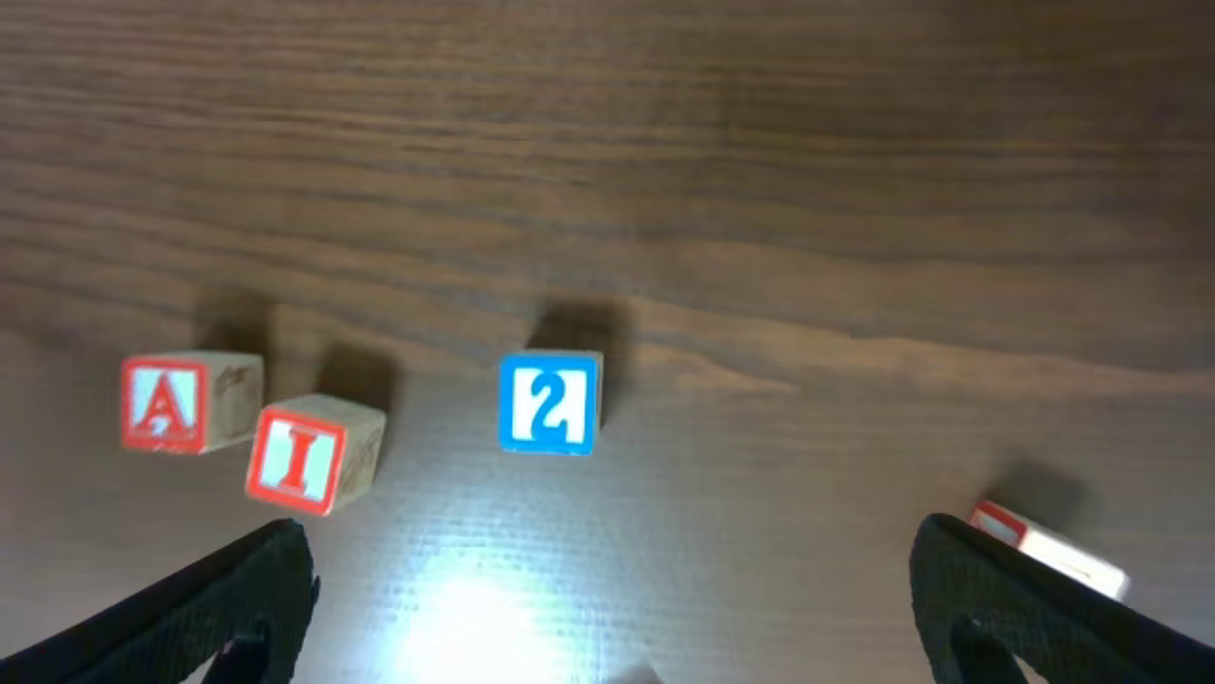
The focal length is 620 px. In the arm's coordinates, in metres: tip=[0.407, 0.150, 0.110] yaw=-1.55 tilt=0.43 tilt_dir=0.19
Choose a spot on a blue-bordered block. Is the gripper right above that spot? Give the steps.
Blue-bordered block: pixel (545, 379)
Where the gripper would land: (630, 434)
Offset right in the image ≈ -0.025 m
Offset up in the image ≈ 0.022 m
Image right, in the arm's axes = (cos(yaw), sin(yaw)) = (cos(-1.55), sin(-1.55)) = (0.021, -1.000)
Image up, in the arm's axes = (-sin(yaw), cos(yaw)) = (1.000, 0.021)
Move = offset right × image right + offset up × image up = -0.025 × (0.021, -1.000) + 0.022 × (1.000, 0.021) = (0.021, 0.025) m
New position = tip + move = (0.407, 0.150) + (0.021, 0.025) = (0.428, 0.175) m
Length of the move = √(0.021² + 0.025²) = 0.033 m
Lined up (within 0.02 m)? 0.033 ≥ 0.02, so no
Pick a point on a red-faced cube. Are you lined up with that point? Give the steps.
Red-faced cube: pixel (314, 462)
Where the gripper would land: (630, 434)
Offset right in the image ≈ -0.100 m
Offset up in the image ≈ -0.006 m
Image right, in the arm's axes = (cos(yaw), sin(yaw)) = (cos(-1.55), sin(-1.55)) = (0.021, -1.000)
Image up, in the arm's axes = (-sin(yaw), cos(yaw)) = (1.000, 0.021)
Move = offset right × image right + offset up × image up = -0.100 × (0.021, -1.000) + (-0.006) × (1.000, 0.021) = (-0.008, 0.100) m
New position = tip + move = (0.407, 0.150) + (-0.008, 0.100) = (0.399, 0.250) m
Length of the move = √((-0.008)² + 0.100²) = 0.100 m
Lined up (within 0.02 m)? 0.100 ≥ 0.02, so no
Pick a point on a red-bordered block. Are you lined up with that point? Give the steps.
Red-bordered block: pixel (166, 407)
Where the gripper would land: (630, 434)
Offset right in the image ≈ -0.151 m
Offset up in the image ≈ 0.010 m
Image right, in the arm's axes = (cos(yaw), sin(yaw)) = (cos(-1.55), sin(-1.55)) = (0.021, -1.000)
Image up, in the arm's axes = (-sin(yaw), cos(yaw)) = (1.000, 0.021)
Move = offset right × image right + offset up × image up = -0.151 × (0.021, -1.000) + 0.010 × (1.000, 0.021) = (0.007, 0.151) m
New position = tip + move = (0.407, 0.150) + (0.007, 0.151) = (0.414, 0.301) m
Length of the move = √(0.007² + 0.151²) = 0.151 m
Lined up (within 0.02 m)? 0.151 ≥ 0.02, so no
